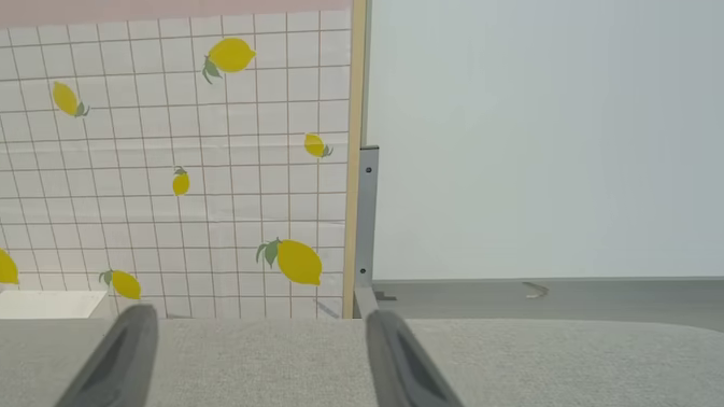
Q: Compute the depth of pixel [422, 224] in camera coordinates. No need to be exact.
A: Close to 114 cm.
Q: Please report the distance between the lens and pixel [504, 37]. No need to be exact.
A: Approximately 104 cm.
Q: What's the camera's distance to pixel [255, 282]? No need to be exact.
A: Roughly 96 cm.
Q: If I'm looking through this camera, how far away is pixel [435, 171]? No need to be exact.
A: Maybe 111 cm.
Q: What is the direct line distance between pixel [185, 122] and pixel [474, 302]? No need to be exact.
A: Looks like 73 cm.
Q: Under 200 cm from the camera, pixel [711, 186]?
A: yes
